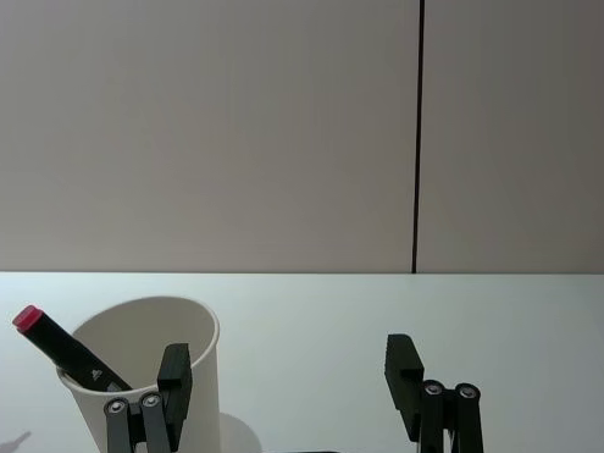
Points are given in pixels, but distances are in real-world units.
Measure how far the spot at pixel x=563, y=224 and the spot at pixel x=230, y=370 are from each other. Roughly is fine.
~35 centimetres.
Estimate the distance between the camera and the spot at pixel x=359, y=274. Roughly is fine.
~54 centimetres.
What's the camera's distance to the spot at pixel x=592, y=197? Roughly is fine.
~47 centimetres.
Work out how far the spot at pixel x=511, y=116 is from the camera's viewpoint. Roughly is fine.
~45 centimetres.
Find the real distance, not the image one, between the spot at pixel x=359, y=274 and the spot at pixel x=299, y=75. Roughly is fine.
~22 centimetres.
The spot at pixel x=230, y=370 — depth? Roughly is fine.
~41 centimetres.
